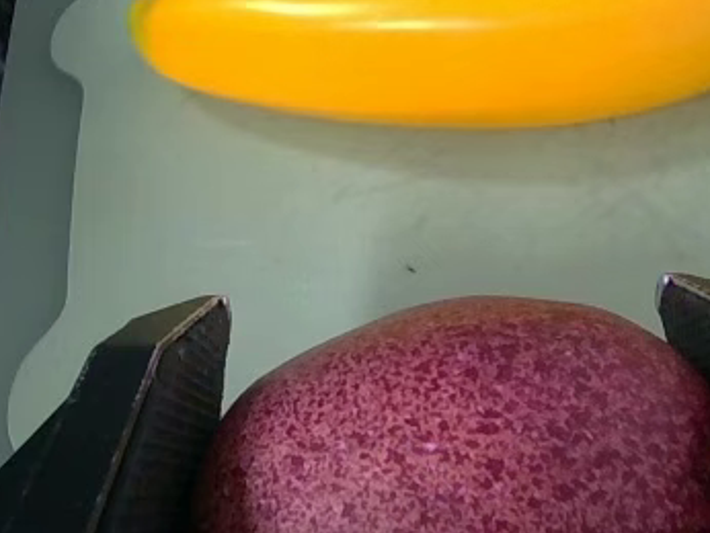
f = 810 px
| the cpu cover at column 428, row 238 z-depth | not in this picture |
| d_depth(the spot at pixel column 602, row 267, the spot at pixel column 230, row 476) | 56mm |
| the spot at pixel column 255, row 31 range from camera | 145mm |
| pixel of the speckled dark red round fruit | column 470, row 527 |
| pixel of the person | no person visible |
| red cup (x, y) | no red cup in this image |
